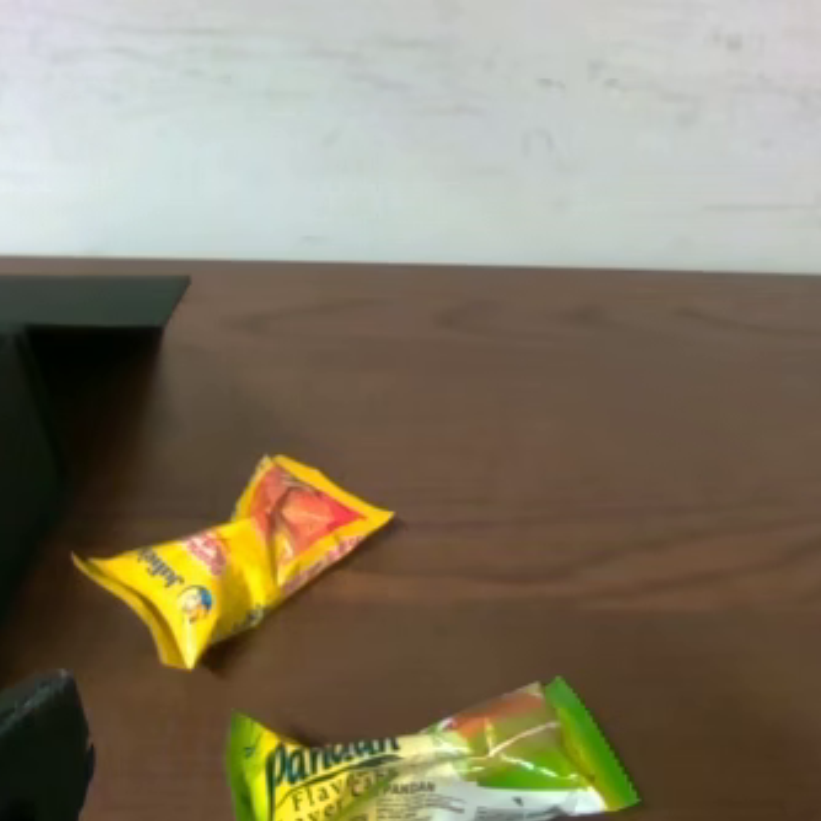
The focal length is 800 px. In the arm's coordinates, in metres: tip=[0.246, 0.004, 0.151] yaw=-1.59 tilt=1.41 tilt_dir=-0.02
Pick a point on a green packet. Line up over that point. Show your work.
Green packet: pixel (428, 775)
Spot straight below the gripper: below the image
Error right in the image ≈ -0.009 m
Error up in the image ≈ 0.087 m
Image right, in the arm's axes = (cos(yaw), sin(yaw)) = (cos(-1.59), sin(-1.59)) = (-0.019, -1.000)
Image up, in the arm's axes = (-sin(yaw), cos(yaw)) = (1.000, -0.019)
Move = error right * image right + error up * image up = -0.009 * (-0.019, -1.000) + 0.087 * (1.000, -0.019) = (0.087, 0.007) m
Goal = tip + move = (0.246, 0.004) + (0.087, 0.007) = (0.333, 0.011) m
Length of the move = sqrt(0.087^2 + 0.007^2) = 0.087 m
Lined up already (within 0.02 m)? 0.087 >= 0.02, so no
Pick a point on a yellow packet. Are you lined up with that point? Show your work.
Yellow packet: pixel (234, 564)
Spot straight below the gripper: below the image
Error right in the image ≈ -0.084 m
Error up in the image ≈ 0.164 m
Image right, in the arm's axes = (cos(yaw), sin(yaw)) = (cos(-1.59), sin(-1.59)) = (-0.019, -1.000)
Image up, in the arm's axes = (-sin(yaw), cos(yaw)) = (1.000, -0.019)
Move = error right * image right + error up * image up = -0.084 * (-0.019, -1.000) + 0.164 * (1.000, -0.019) = (0.166, 0.081) m
Goal = tip + move = (0.246, 0.004) + (0.166, 0.081) = (0.412, 0.085) m
Length of the move = sqrt(0.166^2 + 0.081^2) = 0.185 m
Lined up (within 0.02 m)? 0.185 >= 0.02, so no
